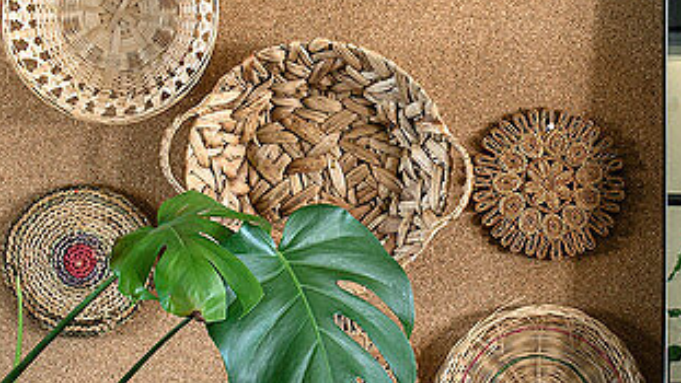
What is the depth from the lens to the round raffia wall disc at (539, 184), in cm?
251.6
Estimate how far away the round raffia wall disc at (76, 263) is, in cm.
250.2
